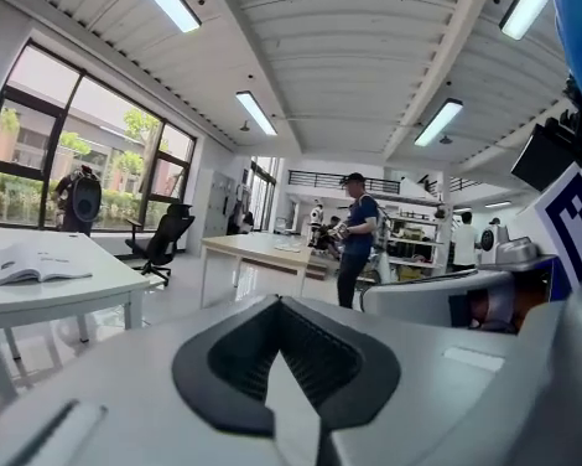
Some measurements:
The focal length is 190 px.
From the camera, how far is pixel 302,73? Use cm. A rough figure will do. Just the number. 183
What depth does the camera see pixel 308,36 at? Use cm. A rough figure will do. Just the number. 126
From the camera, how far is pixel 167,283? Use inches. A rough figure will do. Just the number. 82
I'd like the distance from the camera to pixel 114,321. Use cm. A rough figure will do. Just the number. 113
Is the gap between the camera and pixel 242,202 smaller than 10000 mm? yes
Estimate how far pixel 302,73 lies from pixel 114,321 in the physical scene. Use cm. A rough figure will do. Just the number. 330
